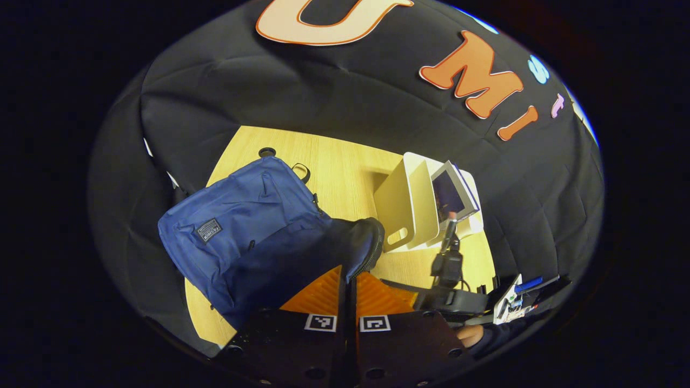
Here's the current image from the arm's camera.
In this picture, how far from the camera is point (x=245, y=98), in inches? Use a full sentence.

The camera is separated from point (x=245, y=98) by 15.4 in.

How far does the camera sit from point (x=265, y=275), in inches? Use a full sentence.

Looking through the camera, point (x=265, y=275) is about 9.7 in away.

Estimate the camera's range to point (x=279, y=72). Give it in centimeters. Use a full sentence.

From the lens, point (x=279, y=72) is about 32.9 cm away.

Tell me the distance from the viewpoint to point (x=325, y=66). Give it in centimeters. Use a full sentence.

In this image, the depth of point (x=325, y=66) is roughly 32.6 cm.

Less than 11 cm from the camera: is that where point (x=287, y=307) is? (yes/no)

Yes

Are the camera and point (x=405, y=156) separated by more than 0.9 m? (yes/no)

No

